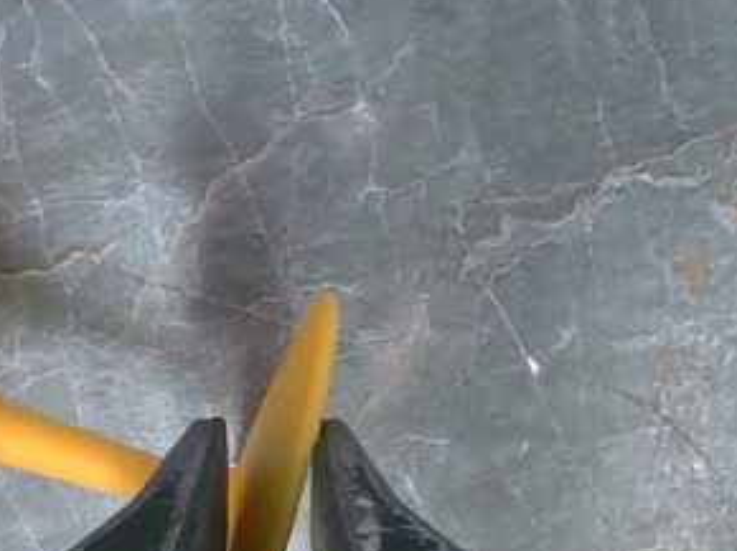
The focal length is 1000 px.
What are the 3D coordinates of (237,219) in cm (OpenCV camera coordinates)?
(-2.5, -1.1, 18.8)

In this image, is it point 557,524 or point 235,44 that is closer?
point 235,44

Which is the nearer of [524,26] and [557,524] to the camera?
[524,26]

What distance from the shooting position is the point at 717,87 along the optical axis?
0.187 meters

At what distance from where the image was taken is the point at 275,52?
0.182 meters

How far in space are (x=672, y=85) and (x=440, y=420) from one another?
0.251 ft

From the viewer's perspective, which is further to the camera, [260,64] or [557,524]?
[557,524]

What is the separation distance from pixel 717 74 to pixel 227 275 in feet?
0.320

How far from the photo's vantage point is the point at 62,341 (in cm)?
19.1

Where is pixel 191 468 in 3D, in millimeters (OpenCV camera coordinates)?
(-21, 23, 115)

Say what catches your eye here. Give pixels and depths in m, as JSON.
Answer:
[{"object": "grey marbled bench", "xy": [598, 1], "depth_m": 0.183}]

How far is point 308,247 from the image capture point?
0.190 m

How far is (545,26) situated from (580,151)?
0.078 ft

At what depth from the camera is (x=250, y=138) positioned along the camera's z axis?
18.5 centimetres

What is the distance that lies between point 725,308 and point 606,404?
2.9 centimetres

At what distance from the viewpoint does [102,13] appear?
179mm

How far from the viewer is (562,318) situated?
7.68 inches

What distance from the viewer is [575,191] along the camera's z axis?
0.190 metres
